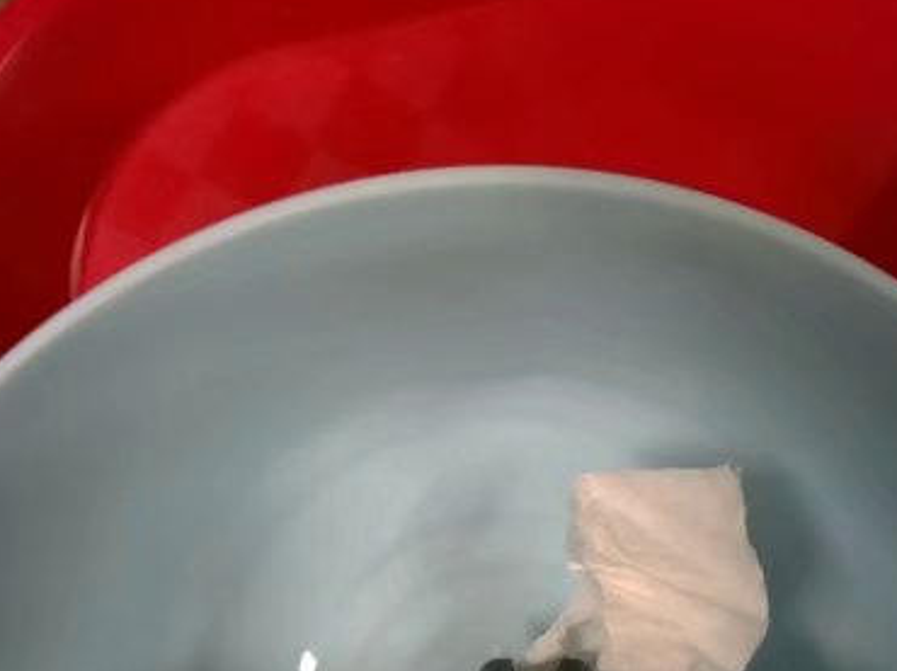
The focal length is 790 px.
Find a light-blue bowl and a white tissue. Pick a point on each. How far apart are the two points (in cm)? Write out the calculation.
Light-blue bowl: pixel (200, 555), depth ≈ 10.3 cm
White tissue: pixel (665, 621), depth ≈ 10.7 cm
Offset in the image plane ≈ 6.2 cm
Depth offset = 10.7 - 10.3 = 0.4 cm
Straight-line distance = sqrt(offset in the image plane^2 + depth offset^2) = sqrt(6.2^2 + 0.4^2) = 6.2 cm
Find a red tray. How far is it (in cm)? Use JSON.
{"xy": [890, 107], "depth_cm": 12.2}
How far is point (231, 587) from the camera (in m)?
0.11
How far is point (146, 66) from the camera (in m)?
0.12
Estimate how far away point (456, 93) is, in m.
0.12
